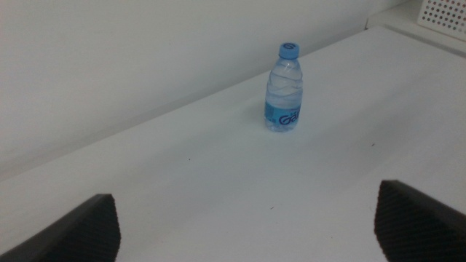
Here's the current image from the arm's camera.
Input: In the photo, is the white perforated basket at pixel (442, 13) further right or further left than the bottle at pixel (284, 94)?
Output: Right
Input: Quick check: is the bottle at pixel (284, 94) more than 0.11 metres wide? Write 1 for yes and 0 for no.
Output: 0
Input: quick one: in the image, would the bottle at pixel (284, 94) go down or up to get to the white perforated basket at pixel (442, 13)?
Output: Up
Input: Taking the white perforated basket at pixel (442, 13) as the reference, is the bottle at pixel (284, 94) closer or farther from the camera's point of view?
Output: Closer
